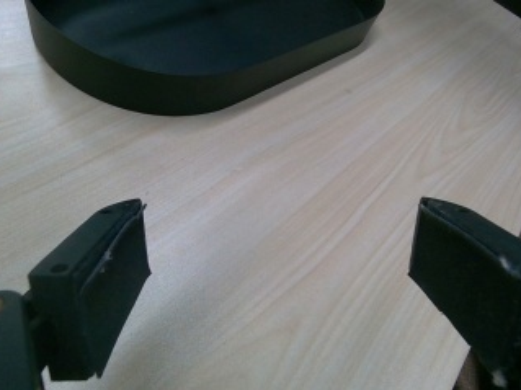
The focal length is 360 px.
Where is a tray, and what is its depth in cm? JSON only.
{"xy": [144, 80], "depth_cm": 17.9}
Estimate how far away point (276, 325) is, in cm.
15.4
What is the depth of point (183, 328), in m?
0.14
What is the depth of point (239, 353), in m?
0.14
